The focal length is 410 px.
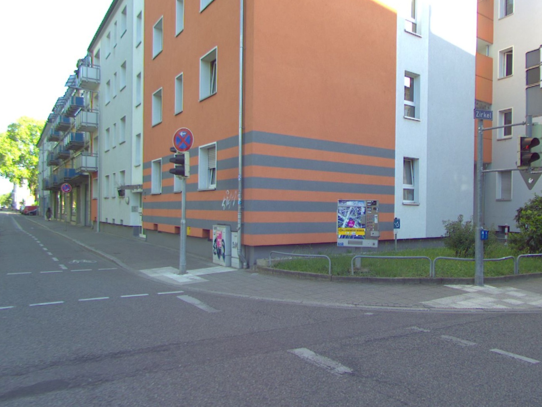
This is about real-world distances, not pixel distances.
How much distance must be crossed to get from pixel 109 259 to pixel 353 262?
8.00m

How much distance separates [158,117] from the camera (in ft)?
57.7

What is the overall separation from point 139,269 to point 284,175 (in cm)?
451

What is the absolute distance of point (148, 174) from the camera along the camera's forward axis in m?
17.9

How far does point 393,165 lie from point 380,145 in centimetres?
82

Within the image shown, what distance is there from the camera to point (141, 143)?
18.9 meters

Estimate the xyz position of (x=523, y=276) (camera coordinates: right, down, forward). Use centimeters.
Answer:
(564, 158, 913)

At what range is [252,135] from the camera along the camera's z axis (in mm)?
10476

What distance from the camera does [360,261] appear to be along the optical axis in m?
9.33

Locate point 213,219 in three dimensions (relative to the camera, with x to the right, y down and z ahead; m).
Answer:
(-1.71, 0.48, 12.31)

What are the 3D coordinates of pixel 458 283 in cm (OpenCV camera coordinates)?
(395, 161, 864)

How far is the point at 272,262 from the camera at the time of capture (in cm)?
1035

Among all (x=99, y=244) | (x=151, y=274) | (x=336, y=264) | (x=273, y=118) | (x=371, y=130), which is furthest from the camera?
(x=99, y=244)

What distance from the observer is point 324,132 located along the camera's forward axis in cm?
1167

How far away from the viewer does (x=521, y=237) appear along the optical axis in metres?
11.9

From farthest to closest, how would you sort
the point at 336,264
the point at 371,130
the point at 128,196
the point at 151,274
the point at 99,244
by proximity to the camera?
the point at 128,196 > the point at 99,244 > the point at 371,130 > the point at 151,274 > the point at 336,264

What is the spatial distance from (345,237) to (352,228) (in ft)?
0.83

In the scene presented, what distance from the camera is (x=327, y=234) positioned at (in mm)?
11770

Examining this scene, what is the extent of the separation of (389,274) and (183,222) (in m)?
7.94

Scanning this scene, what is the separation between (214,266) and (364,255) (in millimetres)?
3981

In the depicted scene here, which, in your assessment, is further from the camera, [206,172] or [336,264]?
[206,172]

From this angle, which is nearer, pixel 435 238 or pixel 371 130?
pixel 371 130
